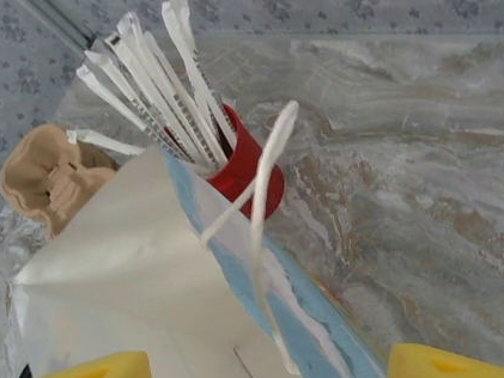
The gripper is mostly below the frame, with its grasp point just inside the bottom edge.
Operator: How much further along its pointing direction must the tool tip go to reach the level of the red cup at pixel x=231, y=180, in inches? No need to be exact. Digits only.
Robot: 13
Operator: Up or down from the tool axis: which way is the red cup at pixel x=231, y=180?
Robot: down
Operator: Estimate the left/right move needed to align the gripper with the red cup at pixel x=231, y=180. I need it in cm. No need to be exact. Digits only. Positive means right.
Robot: -3
